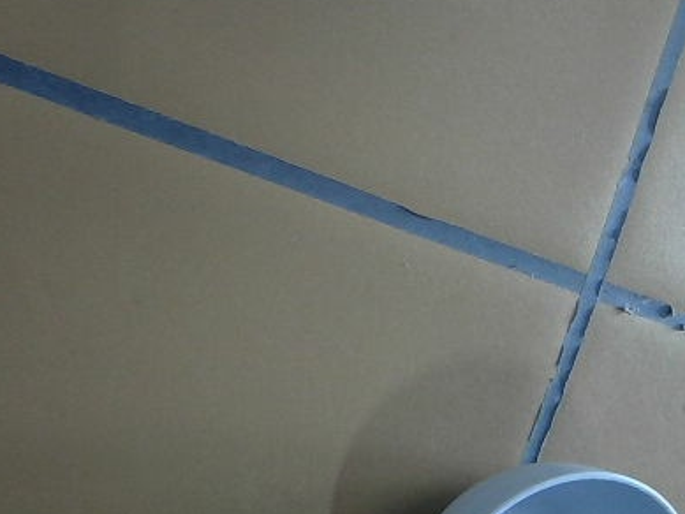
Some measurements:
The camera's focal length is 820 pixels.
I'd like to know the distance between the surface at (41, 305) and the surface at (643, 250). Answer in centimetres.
27

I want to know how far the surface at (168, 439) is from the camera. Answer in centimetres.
33

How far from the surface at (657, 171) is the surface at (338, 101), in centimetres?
16

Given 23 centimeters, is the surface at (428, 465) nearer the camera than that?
nope

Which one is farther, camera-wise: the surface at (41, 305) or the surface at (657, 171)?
surface at (657, 171)

